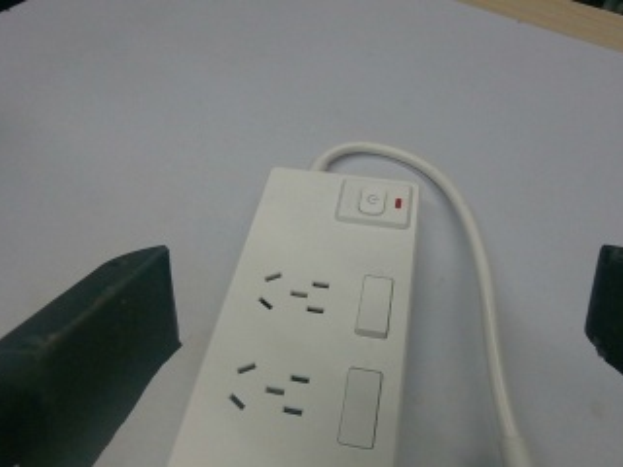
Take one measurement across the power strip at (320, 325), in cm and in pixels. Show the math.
True size ≈ 8.2 cm
Opposite edges: (221, 316), (405, 334)
Size in pixels = √((405 − 221)² + (334 − 316)²) = 185 px
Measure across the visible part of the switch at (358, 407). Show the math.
True size ≈ 1.4 cm
Opposite edges: (343, 405), (377, 411)
Size in pixels = √((377 − 343)² + (411 − 405)²) = 35 px
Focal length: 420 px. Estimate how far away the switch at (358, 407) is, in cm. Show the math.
Distance from the camera = focal length × true size ÷ size in pixels = 420 × 1.4 ÷ 35 = 16.8 cm
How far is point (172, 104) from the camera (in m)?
0.31
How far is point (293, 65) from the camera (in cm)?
33.4
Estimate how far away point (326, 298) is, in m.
0.19
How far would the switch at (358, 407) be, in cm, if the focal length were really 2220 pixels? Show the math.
Distance from the camera = focal length × true size ÷ size in pixels = 2220 × 1.4 ÷ 35 = 88.8 cm
